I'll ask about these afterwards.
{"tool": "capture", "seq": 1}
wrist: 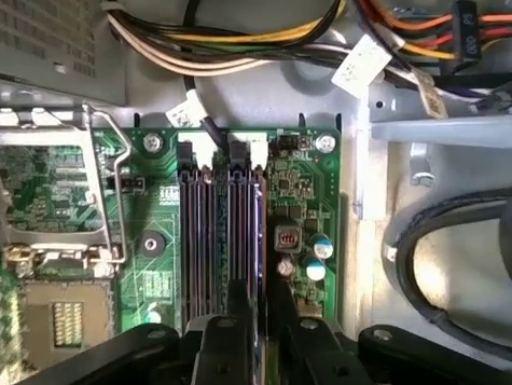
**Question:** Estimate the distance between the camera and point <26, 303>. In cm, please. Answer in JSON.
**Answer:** {"result_cm": 18.2}

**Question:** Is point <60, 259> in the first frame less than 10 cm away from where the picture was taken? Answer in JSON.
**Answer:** {"result": false}

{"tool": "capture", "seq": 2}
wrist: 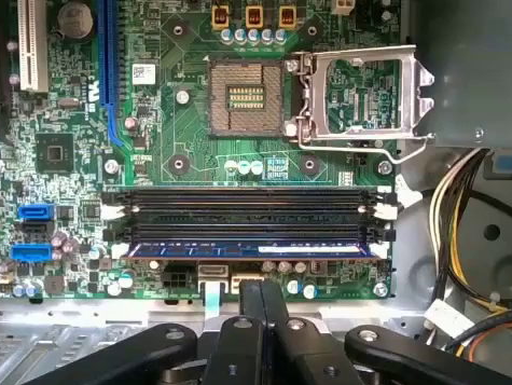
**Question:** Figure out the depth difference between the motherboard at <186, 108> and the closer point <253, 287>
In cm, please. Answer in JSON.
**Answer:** {"result_cm": 7.7}

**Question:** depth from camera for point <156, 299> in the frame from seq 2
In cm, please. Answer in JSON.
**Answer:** {"result_cm": 25.4}

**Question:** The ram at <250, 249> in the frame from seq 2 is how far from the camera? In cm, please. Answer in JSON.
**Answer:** {"result_cm": 23.3}

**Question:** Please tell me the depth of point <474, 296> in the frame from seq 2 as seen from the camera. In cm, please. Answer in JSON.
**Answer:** {"result_cm": 25.2}

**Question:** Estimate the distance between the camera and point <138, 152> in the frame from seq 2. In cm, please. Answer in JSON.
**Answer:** {"result_cm": 24.1}

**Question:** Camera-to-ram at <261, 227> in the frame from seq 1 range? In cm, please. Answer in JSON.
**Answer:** {"result_cm": 16.4}

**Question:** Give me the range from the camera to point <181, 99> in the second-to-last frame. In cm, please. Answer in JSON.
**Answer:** {"result_cm": 18.2}

